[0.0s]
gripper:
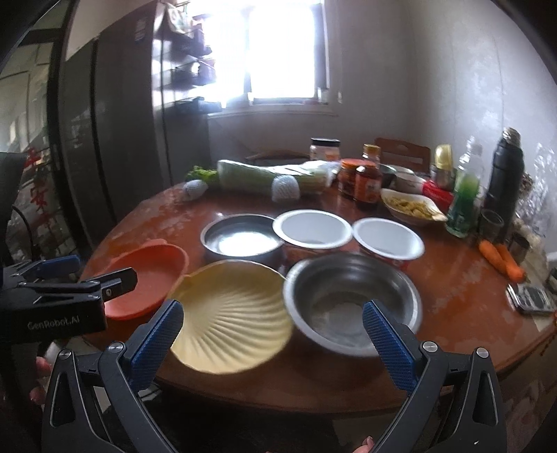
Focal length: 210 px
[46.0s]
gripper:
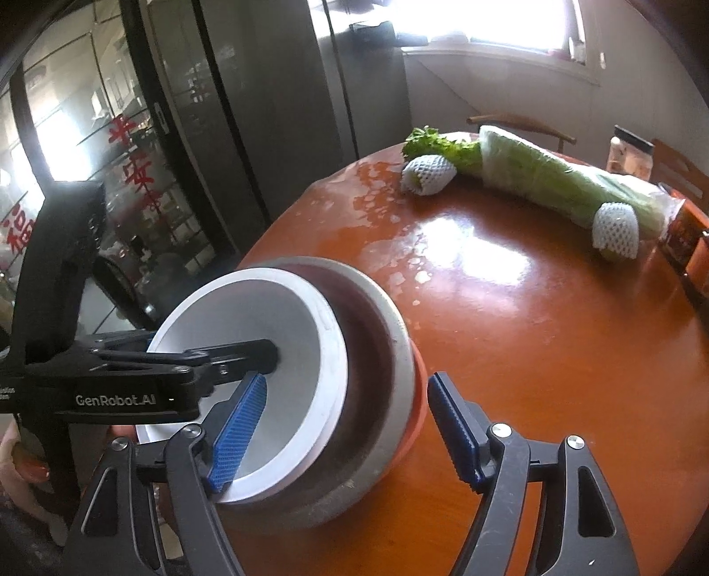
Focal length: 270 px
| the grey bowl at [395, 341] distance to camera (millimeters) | 112 |
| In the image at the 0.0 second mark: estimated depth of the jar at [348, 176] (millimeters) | 516 |
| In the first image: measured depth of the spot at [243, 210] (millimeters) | 479 |
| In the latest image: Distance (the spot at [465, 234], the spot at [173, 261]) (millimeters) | 1365 |
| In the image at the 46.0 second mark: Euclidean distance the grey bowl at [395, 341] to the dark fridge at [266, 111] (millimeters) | 965 |
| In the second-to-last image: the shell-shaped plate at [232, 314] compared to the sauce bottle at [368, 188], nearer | shell-shaped plate |
